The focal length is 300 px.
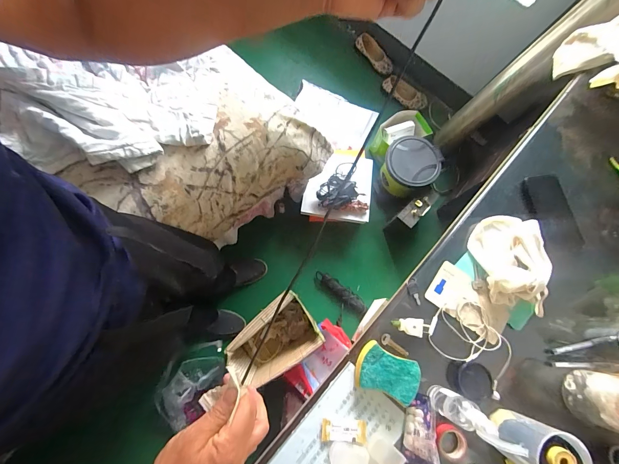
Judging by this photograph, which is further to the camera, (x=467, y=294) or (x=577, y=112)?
(x=577, y=112)

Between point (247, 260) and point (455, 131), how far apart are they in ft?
3.894

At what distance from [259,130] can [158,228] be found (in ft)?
1.164

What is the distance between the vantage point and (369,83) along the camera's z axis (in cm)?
177.7

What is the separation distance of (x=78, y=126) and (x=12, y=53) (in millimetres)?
232

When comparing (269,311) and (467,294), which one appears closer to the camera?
(467,294)

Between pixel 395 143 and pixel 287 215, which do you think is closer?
pixel 395 143

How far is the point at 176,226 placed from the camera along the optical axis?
0.794 m

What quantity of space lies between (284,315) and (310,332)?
13.6 centimetres

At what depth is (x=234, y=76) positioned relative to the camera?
0.802 meters

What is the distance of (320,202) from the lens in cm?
127.7

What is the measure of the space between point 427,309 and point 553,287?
631mm

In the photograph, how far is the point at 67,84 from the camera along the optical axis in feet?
2.141

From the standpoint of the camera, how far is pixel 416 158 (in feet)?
4.208

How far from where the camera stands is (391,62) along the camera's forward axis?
167.4 centimetres

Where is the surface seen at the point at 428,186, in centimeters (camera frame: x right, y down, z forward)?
(52.0, -19.8, 133.1)

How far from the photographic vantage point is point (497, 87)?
1233 millimetres

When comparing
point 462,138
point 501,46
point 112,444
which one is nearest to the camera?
point 112,444

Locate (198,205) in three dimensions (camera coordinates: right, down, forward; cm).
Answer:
(-29.1, -7.1, 80.0)

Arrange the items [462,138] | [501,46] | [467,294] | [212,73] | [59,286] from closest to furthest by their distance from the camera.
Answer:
[59,286], [467,294], [212,73], [501,46], [462,138]

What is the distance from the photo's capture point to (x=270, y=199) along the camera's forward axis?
1.135 m

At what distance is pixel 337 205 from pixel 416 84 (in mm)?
911

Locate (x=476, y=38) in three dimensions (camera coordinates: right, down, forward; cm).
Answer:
(71.3, -82.9, 130.1)
